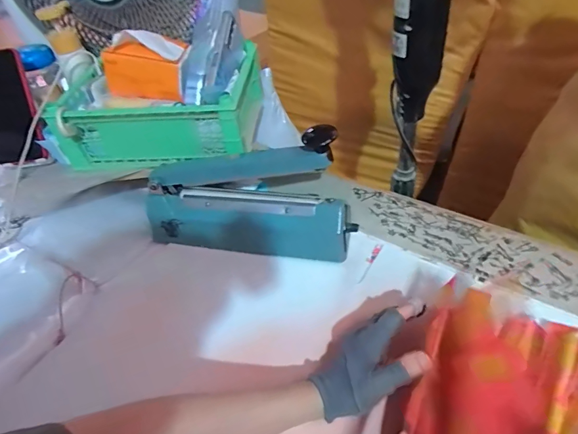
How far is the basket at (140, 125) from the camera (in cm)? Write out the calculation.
Opposite edges: (47, 128), (261, 81)
Physical size ≈ 35.4 cm
Size in pixels = √((261 - 47)² + (128 - 81)²) = 219 px
Focal length ≈ 390 px
Distance = focal length × physical size / size in pixels = 390 × 35.4 / 219 = 63.0 cm
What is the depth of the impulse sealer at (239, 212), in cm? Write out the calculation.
Opposite edges: (145, 203), (346, 204)
Physical size ≈ 28.9 cm
Size in pixels = √((346 - 145)² + (204 - 203)²) = 201 px
Distance = focal length × physical size / size in pixels = 390 × 28.9 / 201 = 56.1 cm
